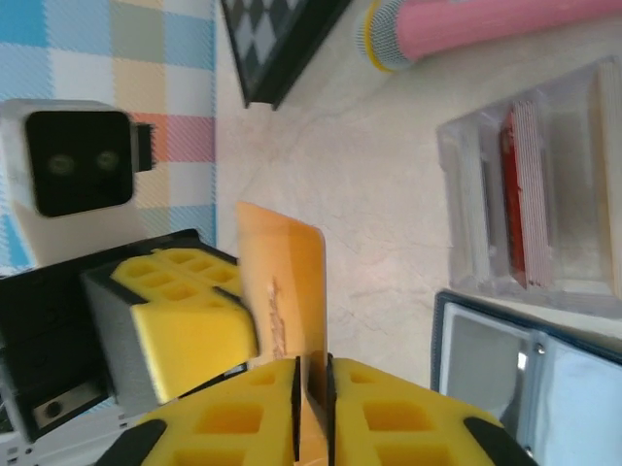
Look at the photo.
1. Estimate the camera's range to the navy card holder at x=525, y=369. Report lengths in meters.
Somewhere near 0.236 m.
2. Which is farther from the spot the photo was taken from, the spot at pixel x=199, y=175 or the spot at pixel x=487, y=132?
Looks like the spot at pixel x=199, y=175.
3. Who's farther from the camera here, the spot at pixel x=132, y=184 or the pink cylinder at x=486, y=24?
That's the pink cylinder at x=486, y=24.
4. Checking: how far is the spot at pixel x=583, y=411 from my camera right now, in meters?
The spot at pixel x=583, y=411 sits about 0.210 m away.
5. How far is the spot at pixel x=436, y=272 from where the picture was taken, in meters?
It's 0.303 m away.
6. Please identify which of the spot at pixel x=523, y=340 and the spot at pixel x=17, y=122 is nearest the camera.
The closer one is the spot at pixel x=17, y=122.
